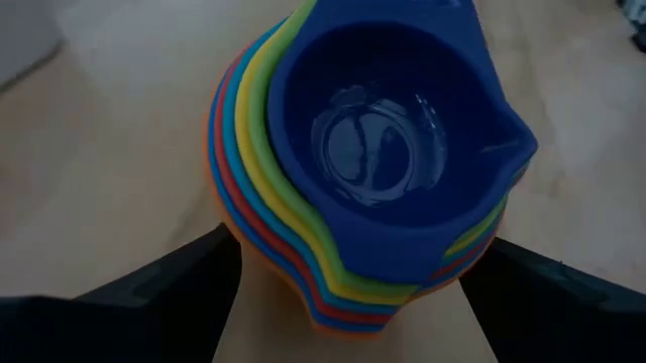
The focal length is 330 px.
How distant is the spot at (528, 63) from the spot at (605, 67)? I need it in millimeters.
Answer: About 108 millimeters.
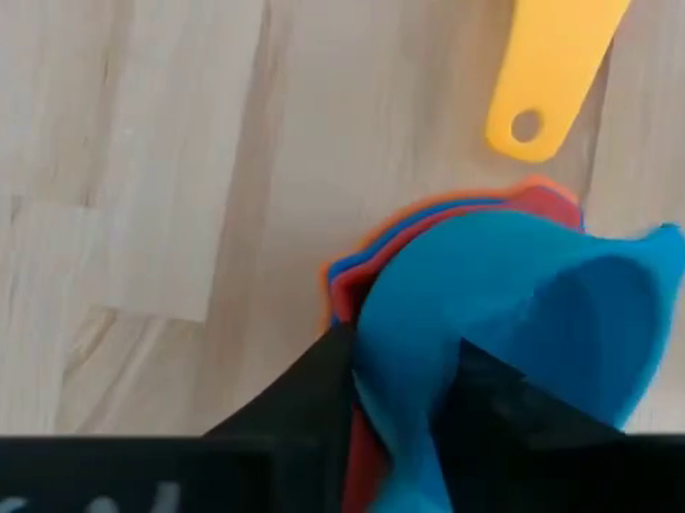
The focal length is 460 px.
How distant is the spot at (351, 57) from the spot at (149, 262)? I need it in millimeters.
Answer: About 105 millimeters.
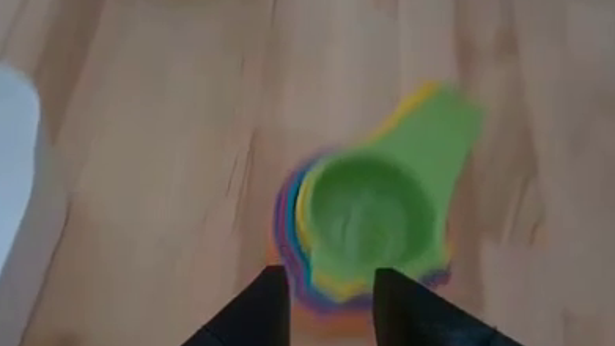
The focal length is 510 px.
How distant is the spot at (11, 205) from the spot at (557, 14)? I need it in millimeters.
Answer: About 427 millimeters.
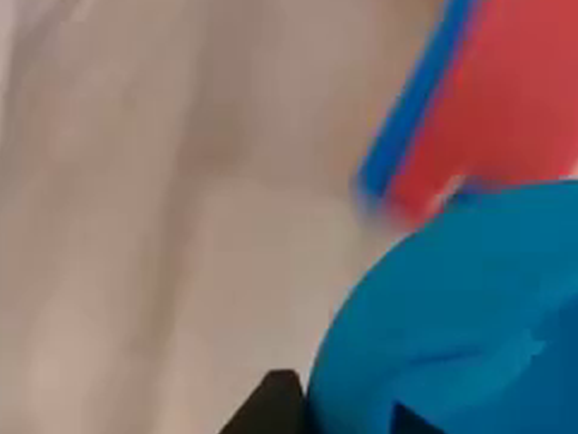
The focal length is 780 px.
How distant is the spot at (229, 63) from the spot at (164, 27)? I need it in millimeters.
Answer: About 18 millimeters.
